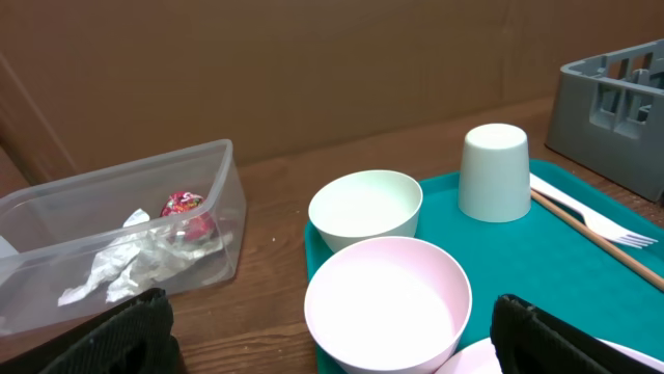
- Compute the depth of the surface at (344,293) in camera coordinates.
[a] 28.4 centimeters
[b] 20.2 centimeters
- a
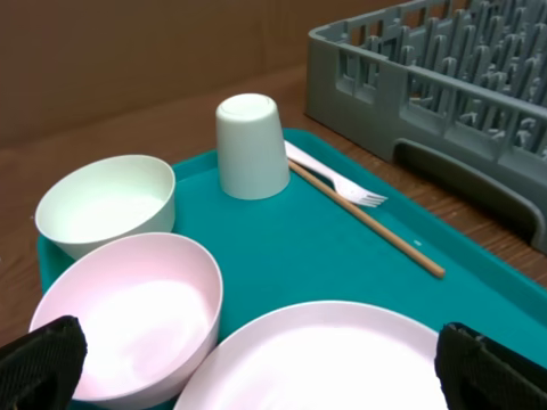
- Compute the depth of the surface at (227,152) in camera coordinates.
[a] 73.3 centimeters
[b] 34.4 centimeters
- b
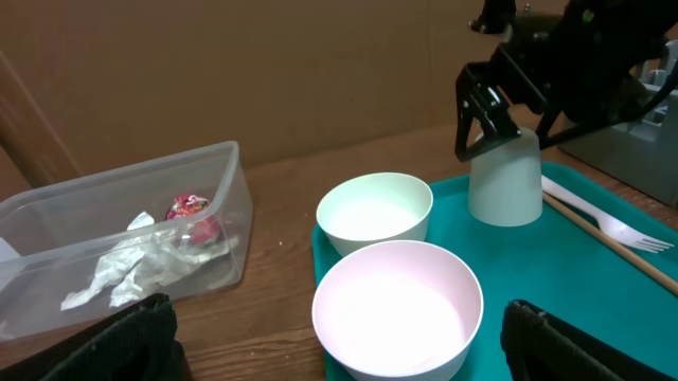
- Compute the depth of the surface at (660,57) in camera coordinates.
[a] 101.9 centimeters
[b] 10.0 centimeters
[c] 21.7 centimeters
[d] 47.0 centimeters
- c
